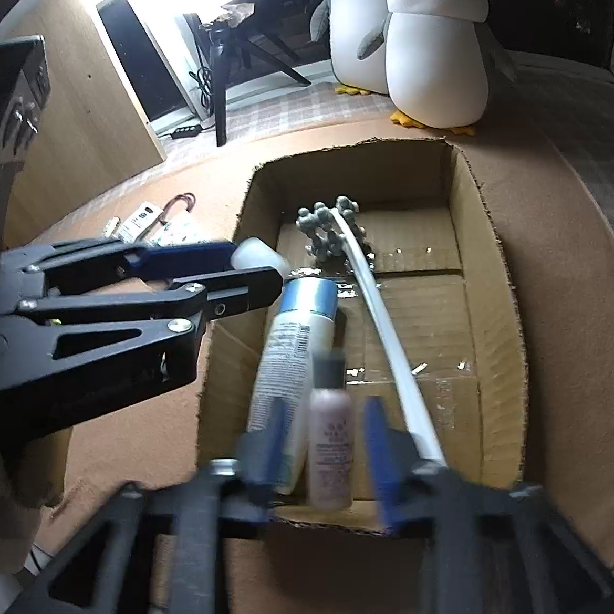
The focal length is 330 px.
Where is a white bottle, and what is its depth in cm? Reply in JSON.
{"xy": [328, 464], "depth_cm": 10.8}
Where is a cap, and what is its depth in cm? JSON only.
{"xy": [328, 365], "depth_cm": 11.7}
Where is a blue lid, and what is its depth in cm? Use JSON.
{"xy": [316, 296], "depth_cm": 21.7}
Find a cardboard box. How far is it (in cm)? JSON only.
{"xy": [439, 265], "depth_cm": 23.6}
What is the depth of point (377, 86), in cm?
36.0
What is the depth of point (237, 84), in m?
0.453
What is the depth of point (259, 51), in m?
0.350
